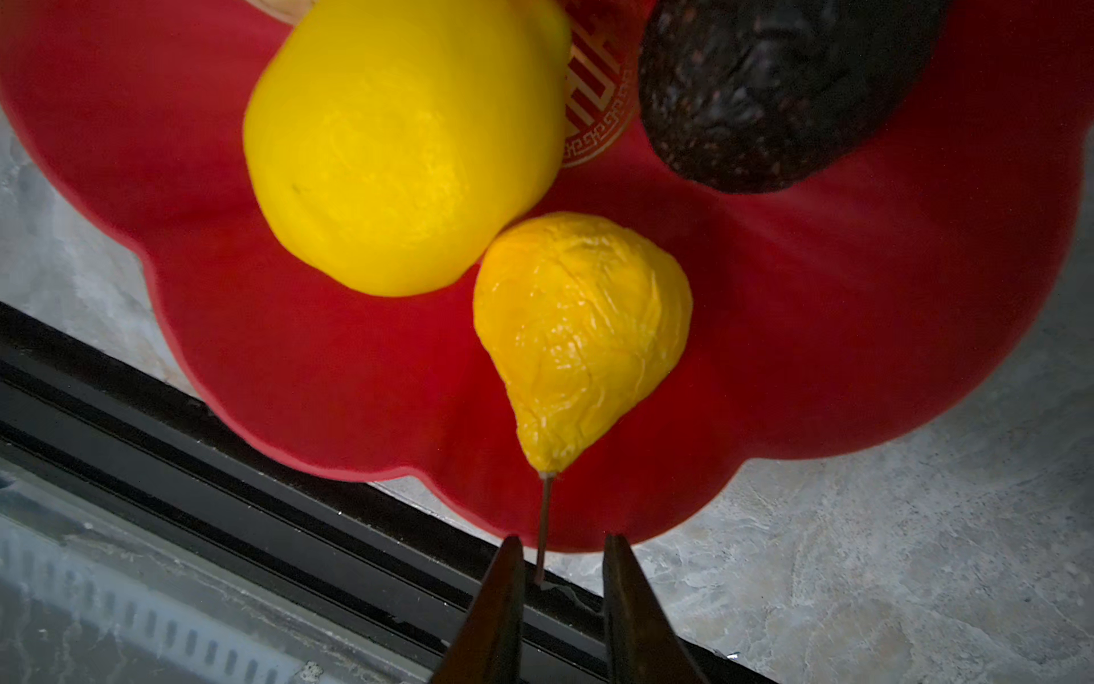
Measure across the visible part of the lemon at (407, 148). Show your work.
True span ≈ 7.0 cm
Edges: (244, 148), (563, 148)
Apparent span = 563 - 244 = 319 px
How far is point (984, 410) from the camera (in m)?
0.136
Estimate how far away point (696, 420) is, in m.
0.105
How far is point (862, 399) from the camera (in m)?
0.094
